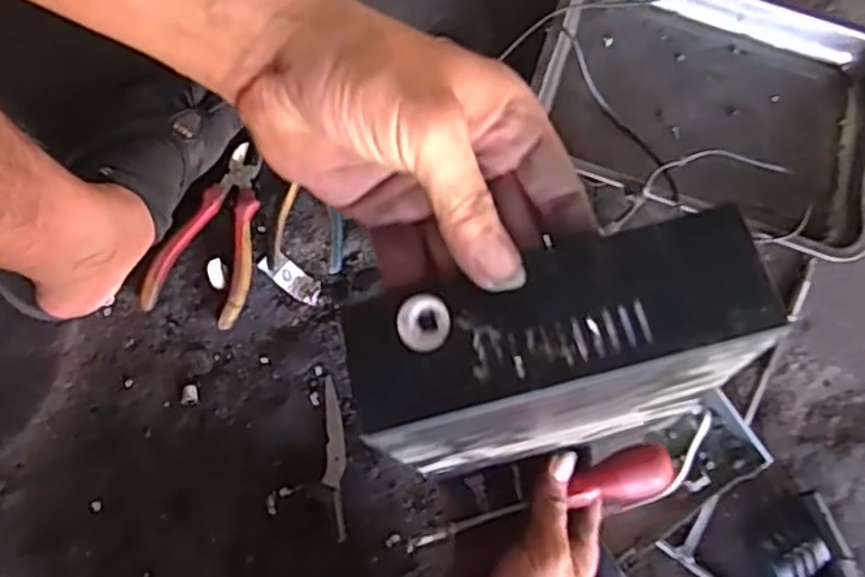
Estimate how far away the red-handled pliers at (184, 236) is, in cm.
69.9
